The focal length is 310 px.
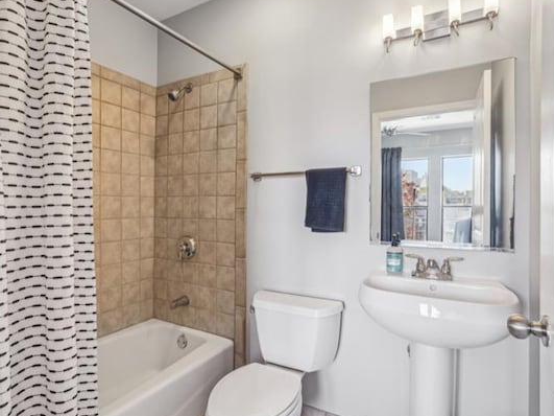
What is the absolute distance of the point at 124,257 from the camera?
2.10 meters

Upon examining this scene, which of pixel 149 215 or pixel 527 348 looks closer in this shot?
pixel 527 348

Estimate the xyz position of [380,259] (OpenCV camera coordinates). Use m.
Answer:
(0.52, 0.26, 1.62)

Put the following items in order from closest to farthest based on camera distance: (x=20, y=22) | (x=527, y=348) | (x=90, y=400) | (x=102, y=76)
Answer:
(x=20, y=22), (x=90, y=400), (x=527, y=348), (x=102, y=76)

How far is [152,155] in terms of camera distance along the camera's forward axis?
7.58ft

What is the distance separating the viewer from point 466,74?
1.48 meters

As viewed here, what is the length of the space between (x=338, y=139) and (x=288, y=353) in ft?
3.84

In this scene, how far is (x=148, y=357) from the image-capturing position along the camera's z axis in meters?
2.09

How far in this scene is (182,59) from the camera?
224 cm

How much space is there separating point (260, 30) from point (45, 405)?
207cm

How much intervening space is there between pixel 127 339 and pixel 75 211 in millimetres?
1385

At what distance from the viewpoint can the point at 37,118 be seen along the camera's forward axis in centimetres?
89

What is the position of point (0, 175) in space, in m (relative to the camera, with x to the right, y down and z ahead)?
(-0.68, -0.08, 0.73)

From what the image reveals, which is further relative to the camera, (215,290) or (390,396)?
(215,290)

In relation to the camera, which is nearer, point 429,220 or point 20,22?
point 20,22

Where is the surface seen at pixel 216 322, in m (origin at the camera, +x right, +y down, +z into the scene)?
(-0.41, 0.76, 2.05)

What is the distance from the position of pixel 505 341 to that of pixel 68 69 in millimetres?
1939

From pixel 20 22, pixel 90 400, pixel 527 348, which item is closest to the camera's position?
pixel 20 22

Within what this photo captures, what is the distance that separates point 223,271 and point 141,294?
70 cm

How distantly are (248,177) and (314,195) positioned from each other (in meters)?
0.48

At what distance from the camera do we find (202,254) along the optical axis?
6.90ft

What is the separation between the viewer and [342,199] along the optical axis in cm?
165

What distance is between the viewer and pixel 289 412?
52.1 inches
